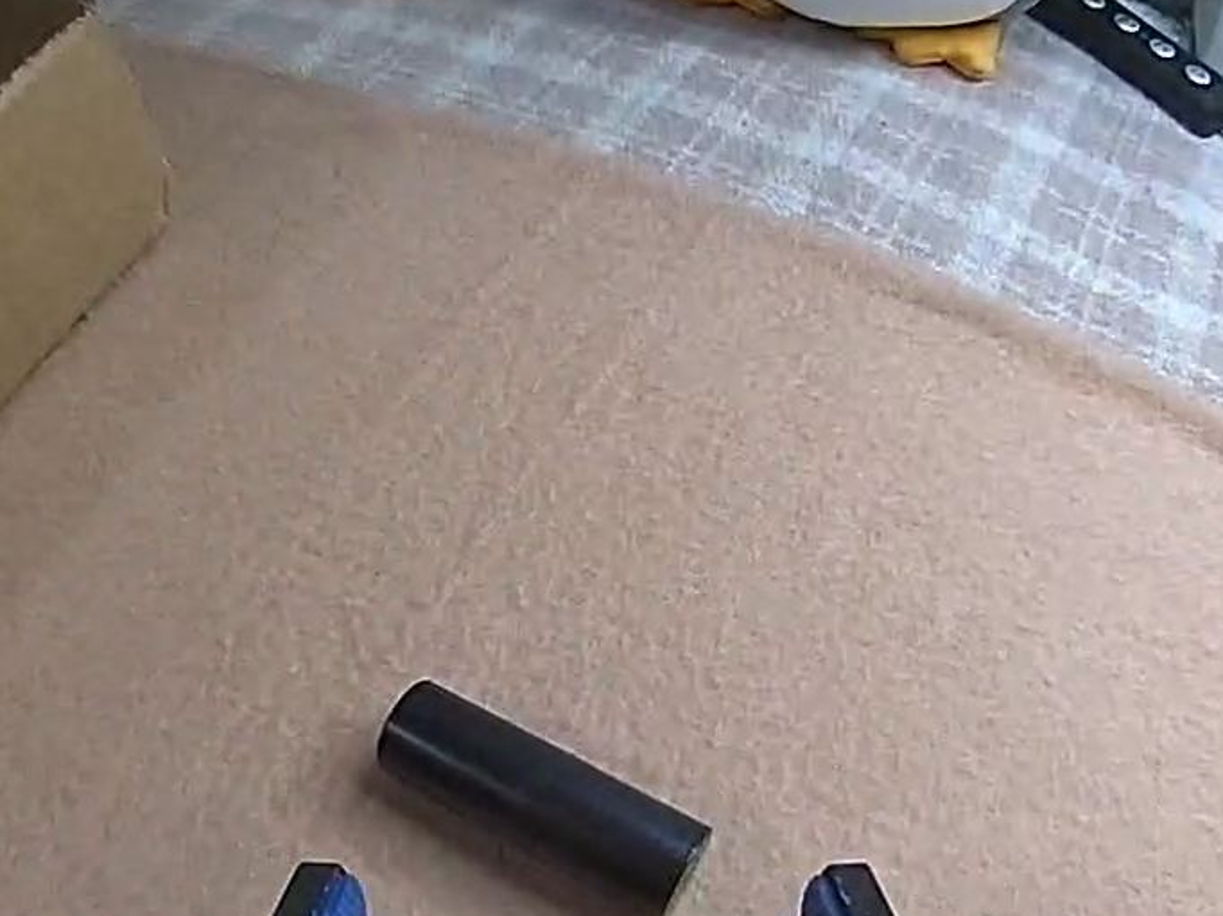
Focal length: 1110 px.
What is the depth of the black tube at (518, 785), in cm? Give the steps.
Actual size ≈ 5.3 cm
Opposite edges: (388, 717), (691, 876)
Size in pixels = √((691 − 388)² + (876 − 717)²) = 342 px
Distance from the camera = focal length × actual size ÷ size in pixels = 1110 × 5.3 ÷ 342 = 17.2 cm
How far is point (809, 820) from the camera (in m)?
0.17
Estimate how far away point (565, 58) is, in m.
0.28
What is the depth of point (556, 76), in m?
0.27
